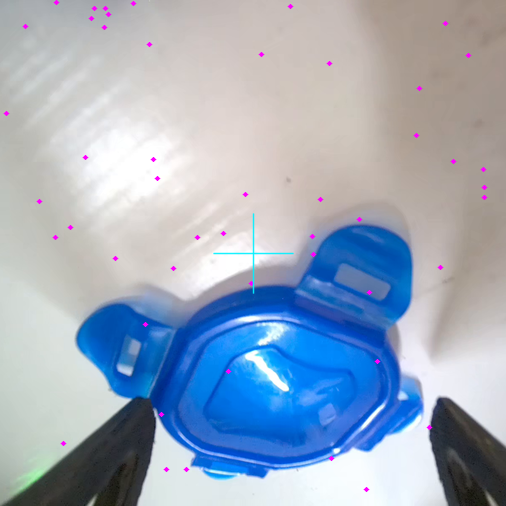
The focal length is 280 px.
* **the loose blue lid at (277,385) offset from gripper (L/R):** 0.5 cm left
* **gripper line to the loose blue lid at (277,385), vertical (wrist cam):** 0.7 cm up
